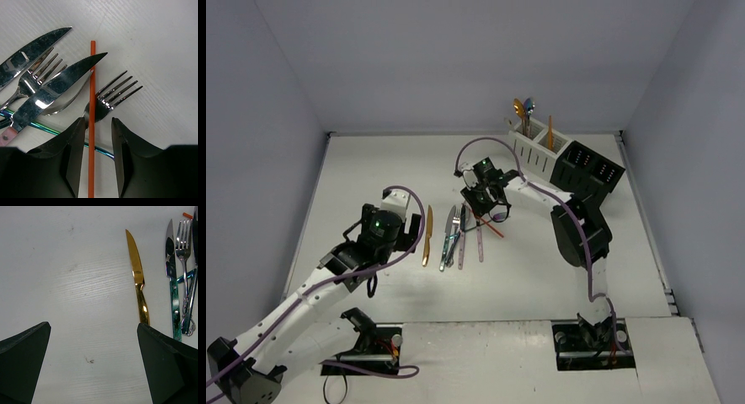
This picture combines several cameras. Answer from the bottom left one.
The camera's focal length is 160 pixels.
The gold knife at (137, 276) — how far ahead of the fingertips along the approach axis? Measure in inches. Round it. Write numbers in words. six inches
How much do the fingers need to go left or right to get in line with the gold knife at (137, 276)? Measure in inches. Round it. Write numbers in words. right three inches
